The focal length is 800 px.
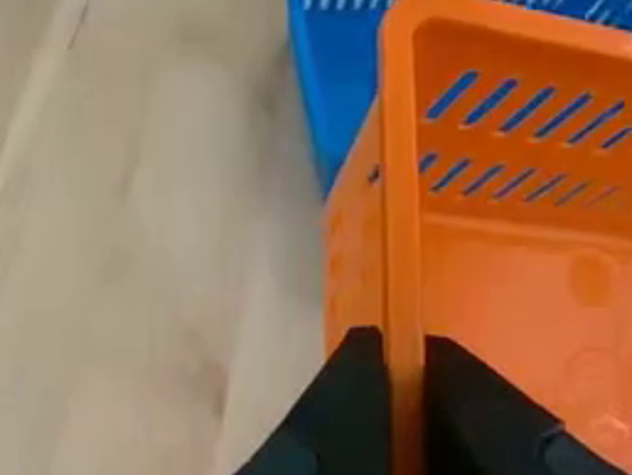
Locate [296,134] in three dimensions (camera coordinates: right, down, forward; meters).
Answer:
(-0.007, -0.039, 0.298)

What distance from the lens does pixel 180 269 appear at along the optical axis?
0.27 metres

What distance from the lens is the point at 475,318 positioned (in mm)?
164

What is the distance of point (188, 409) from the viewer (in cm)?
24.6

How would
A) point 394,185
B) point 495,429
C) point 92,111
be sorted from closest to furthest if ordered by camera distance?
point 495,429, point 394,185, point 92,111

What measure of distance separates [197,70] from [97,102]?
1.57 inches

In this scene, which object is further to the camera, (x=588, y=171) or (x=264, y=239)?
(x=264, y=239)

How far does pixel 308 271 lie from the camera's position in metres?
0.27

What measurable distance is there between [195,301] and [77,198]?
0.06 m

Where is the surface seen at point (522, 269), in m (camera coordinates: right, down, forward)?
(0.044, 0.007, 0.170)

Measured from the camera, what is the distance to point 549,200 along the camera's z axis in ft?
0.54

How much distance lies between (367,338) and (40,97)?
0.22 metres

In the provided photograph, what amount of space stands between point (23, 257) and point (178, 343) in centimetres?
5.8

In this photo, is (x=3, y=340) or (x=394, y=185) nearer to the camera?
(x=394, y=185)

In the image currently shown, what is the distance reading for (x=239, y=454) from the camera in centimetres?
24.2

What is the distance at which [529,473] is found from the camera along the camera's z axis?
0.07m

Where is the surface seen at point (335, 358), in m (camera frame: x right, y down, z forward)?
(0.002, 0.014, 0.094)

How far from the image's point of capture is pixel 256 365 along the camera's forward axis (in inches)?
10.05

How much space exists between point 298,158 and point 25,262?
0.10m

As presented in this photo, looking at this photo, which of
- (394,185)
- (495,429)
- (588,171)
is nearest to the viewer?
(495,429)

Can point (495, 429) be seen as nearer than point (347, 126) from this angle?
Yes

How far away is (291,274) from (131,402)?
0.07 metres

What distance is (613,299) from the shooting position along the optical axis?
0.17m
